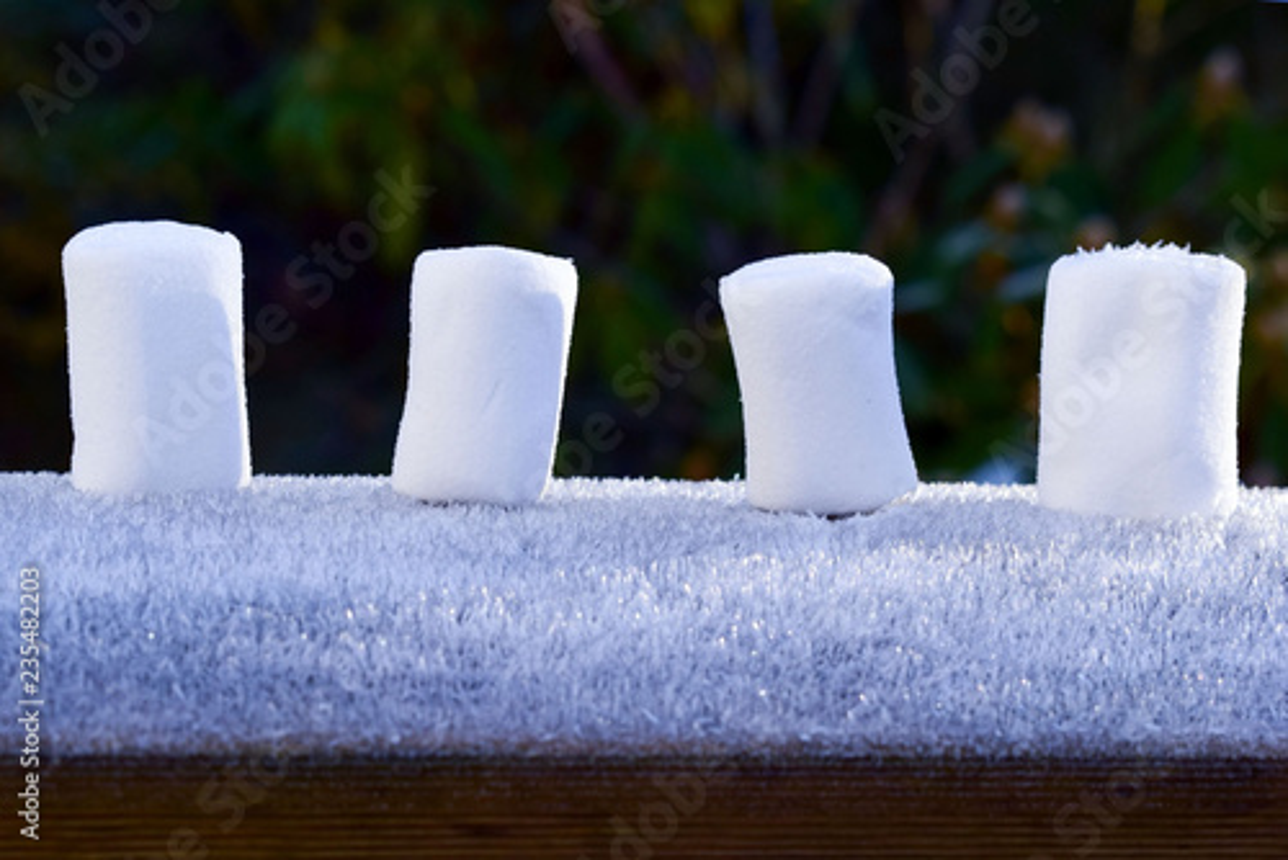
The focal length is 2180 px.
Weighing the cylindrical marshmallow at (155, 359) against pixel (457, 714) for camera distance, the nearer is pixel (457, 714).
Pixel (238, 601) appears at a camera distance of 9.2 inches.
The distance between the lens and pixel (1273, 619) is 9.5 inches.
The distance between the lens and pixel (454, 717) is 8.7 inches.
